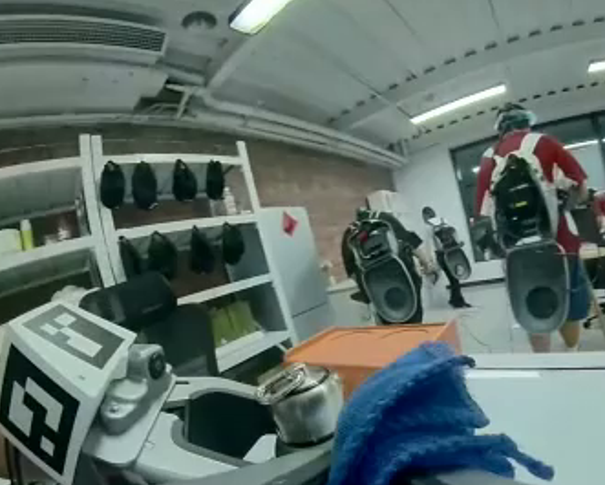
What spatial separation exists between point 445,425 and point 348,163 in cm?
447.6

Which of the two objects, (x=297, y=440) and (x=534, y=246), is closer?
(x=297, y=440)

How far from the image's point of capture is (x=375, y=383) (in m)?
0.081

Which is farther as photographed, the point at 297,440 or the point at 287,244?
the point at 287,244

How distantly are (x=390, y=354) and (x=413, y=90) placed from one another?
11.712 feet

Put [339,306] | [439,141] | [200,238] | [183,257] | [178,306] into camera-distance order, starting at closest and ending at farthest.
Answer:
[178,306], [200,238], [183,257], [339,306], [439,141]

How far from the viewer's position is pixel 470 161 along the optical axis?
4358 mm

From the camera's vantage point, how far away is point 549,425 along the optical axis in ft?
0.526

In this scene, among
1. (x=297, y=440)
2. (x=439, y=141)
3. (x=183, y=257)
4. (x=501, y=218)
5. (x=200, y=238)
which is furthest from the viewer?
(x=439, y=141)

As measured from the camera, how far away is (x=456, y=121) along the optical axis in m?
4.304

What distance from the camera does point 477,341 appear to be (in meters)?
2.052

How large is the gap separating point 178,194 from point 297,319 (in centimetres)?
119.1

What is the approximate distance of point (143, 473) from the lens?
0.106 m

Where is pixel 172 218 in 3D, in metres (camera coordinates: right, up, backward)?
(-1.049, 0.217, -2.274)

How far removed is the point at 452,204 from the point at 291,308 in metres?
3.853

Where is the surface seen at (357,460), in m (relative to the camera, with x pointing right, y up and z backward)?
(0.014, -0.063, -0.063)

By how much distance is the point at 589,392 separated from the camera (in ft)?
0.558

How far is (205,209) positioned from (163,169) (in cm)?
72.9

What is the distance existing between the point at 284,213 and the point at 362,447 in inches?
88.00

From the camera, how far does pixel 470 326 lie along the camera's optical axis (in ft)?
8.084

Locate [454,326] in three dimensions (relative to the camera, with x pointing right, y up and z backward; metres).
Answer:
(0.218, -0.116, -0.345)

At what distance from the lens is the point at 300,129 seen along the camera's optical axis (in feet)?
10.671
